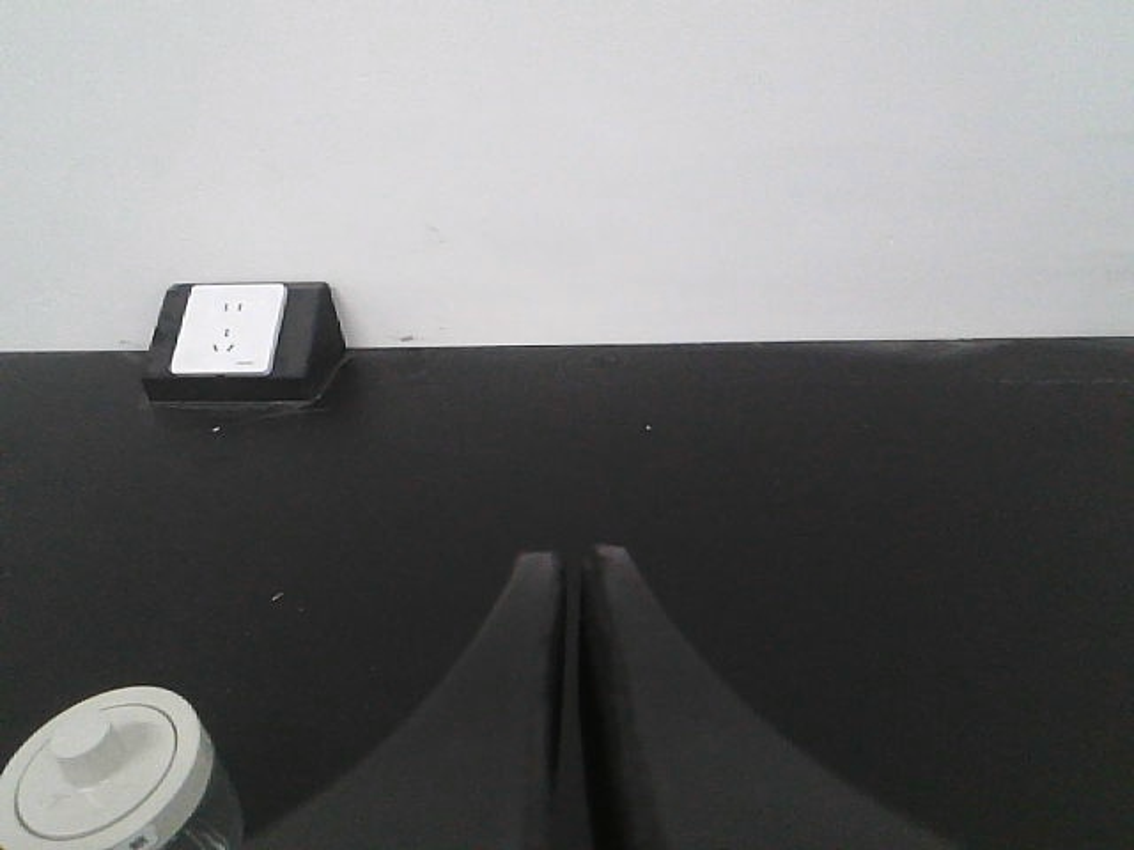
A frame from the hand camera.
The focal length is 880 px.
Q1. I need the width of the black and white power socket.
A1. 4.2 inches.

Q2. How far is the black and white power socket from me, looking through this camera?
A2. 29.2 inches.

